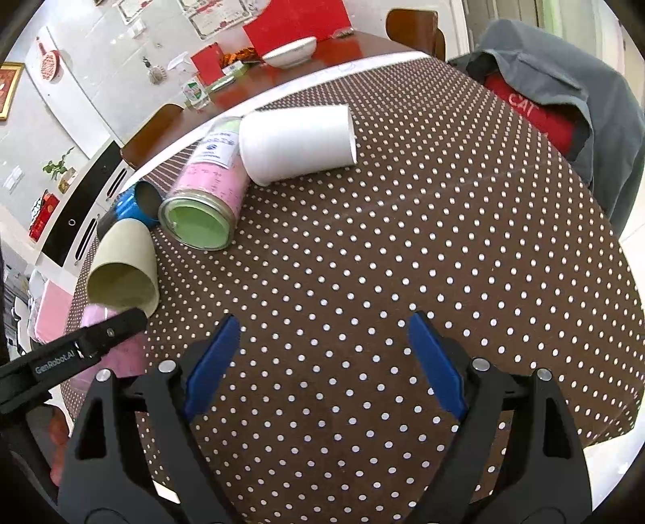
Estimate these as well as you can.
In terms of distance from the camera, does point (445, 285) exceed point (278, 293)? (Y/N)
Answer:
N
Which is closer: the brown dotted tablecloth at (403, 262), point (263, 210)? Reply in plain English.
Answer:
In this photo, of the brown dotted tablecloth at (403, 262) and point (263, 210), the one closer to the camera is the brown dotted tablecloth at (403, 262).
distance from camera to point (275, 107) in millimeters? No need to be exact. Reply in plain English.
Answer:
Relative to the camera, point (275, 107) sits at a depth of 359 millimetres.
